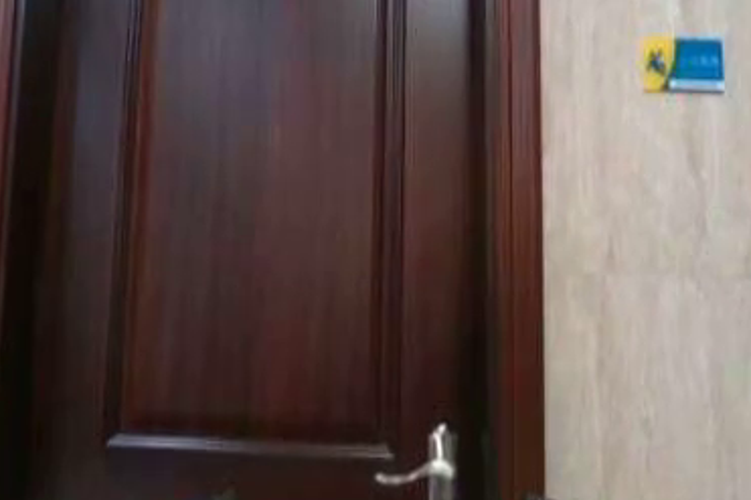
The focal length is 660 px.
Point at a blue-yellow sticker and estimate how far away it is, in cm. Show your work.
Location: (675, 63)
Opposite edges: (644, 64), (723, 64)
Apparent size = 723 - 644 = 79 px
Real size ≈ 12.0 cm
Depth = focal length · real size / apparent size = 660 · 12.0 / 79 = 100.3 cm
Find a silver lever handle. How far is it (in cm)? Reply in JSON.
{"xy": [442, 464], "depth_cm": 93.9}
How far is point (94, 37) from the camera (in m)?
1.001
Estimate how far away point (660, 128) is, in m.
0.939
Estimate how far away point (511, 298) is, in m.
0.894
